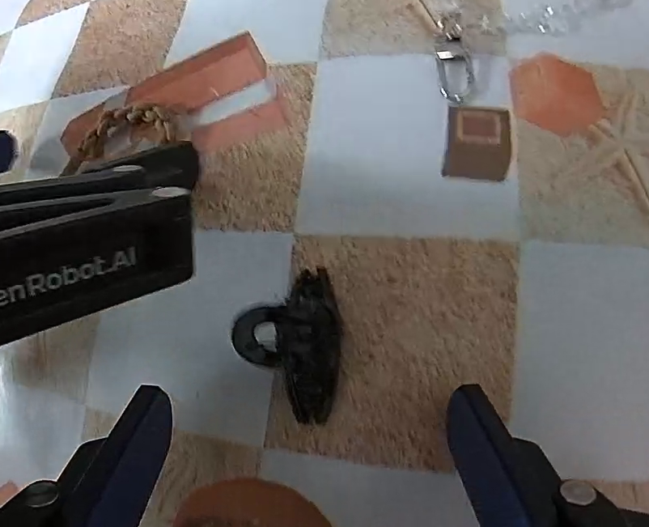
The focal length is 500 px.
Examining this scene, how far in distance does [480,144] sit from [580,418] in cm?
8.3

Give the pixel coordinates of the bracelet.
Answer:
[127, 118]

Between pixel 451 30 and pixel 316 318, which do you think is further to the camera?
pixel 451 30

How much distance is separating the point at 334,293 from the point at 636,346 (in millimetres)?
87

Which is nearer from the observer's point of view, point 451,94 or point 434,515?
point 434,515

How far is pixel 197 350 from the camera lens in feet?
0.48

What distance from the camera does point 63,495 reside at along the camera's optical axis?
2.89 inches

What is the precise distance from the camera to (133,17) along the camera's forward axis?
20.0 centimetres

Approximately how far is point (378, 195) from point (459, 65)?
0.175ft

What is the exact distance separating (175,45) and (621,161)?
172mm

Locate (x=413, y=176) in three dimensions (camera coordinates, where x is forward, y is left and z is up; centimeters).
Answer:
(14.4, -2.6, 2.5)

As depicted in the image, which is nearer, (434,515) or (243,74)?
(434,515)

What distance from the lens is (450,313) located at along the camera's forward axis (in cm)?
13.1

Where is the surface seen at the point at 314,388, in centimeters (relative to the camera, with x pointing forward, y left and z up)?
(12.7, 0.3, -3.3)

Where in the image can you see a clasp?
(455, 71)

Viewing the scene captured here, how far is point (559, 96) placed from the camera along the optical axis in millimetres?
139

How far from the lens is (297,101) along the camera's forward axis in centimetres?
16.2

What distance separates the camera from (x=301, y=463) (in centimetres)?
12.9

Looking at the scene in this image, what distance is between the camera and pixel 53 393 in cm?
15.6
